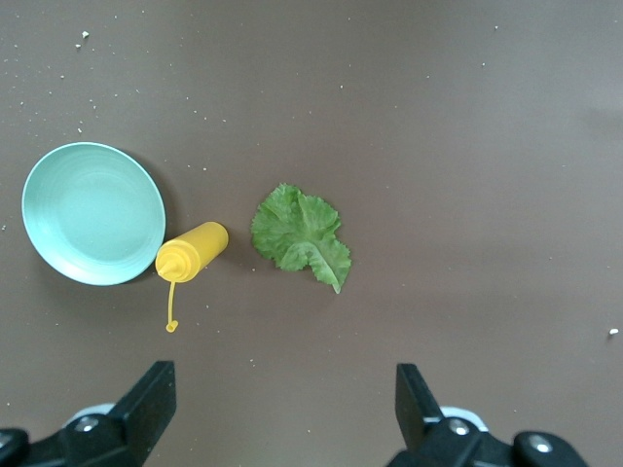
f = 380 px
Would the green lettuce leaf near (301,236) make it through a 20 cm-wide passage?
Yes
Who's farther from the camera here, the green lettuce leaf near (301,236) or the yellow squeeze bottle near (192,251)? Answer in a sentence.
Of the green lettuce leaf near (301,236) and the yellow squeeze bottle near (192,251), the more remote from the camera is the green lettuce leaf.
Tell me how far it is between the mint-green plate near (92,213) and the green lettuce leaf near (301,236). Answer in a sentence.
The mint-green plate near (92,213) and the green lettuce leaf near (301,236) sit about 29.9 cm from each other.
